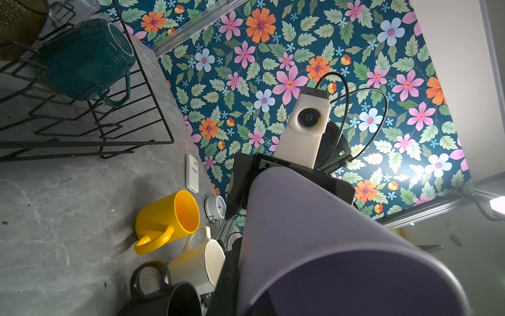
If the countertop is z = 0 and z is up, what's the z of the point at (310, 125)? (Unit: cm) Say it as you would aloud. thirty-four centimetres
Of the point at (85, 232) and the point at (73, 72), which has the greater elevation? the point at (73, 72)
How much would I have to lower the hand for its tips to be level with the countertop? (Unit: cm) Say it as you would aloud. twenty-six centimetres
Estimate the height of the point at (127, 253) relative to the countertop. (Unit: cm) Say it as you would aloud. zero centimetres
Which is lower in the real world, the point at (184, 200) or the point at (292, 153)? the point at (184, 200)
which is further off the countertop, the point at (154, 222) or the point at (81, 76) the point at (81, 76)
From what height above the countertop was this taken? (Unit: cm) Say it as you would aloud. twenty-nine centimetres
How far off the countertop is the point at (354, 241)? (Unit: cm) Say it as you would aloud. thirty-one centimetres
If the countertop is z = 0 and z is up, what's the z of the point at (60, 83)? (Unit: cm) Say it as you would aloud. four centimetres
